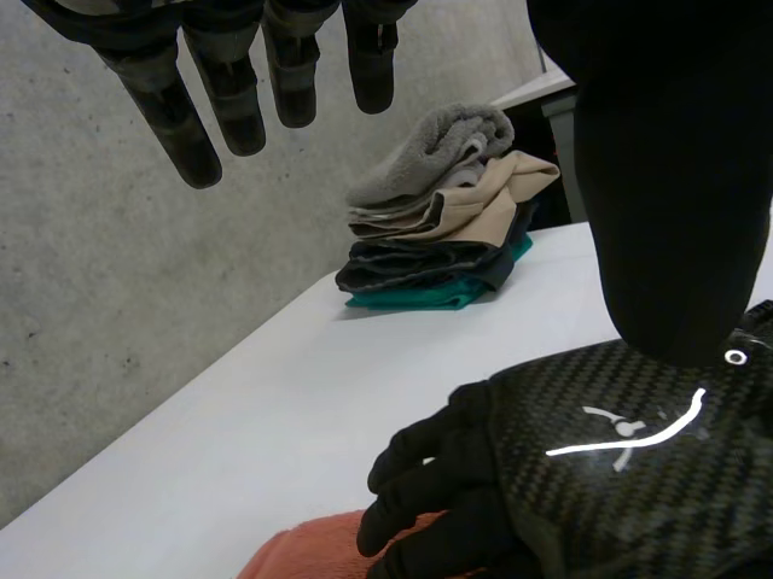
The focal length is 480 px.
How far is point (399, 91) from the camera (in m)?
1.27
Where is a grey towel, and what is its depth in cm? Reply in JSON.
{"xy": [433, 150], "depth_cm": 52.9}
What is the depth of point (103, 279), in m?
0.62
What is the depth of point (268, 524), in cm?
35.7
